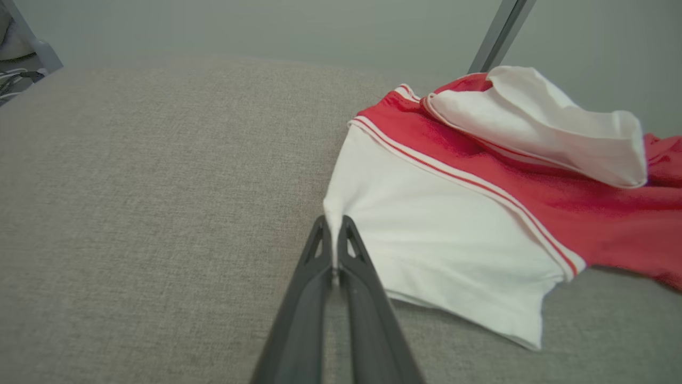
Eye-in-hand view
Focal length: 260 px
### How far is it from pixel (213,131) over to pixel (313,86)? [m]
~0.113 metres

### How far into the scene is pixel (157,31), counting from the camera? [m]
~0.506 metres

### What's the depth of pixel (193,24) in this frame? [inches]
~19.5 inches

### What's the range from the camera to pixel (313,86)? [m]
~0.269 metres

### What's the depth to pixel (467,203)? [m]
~0.156 metres

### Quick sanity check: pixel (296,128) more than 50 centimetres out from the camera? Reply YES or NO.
NO

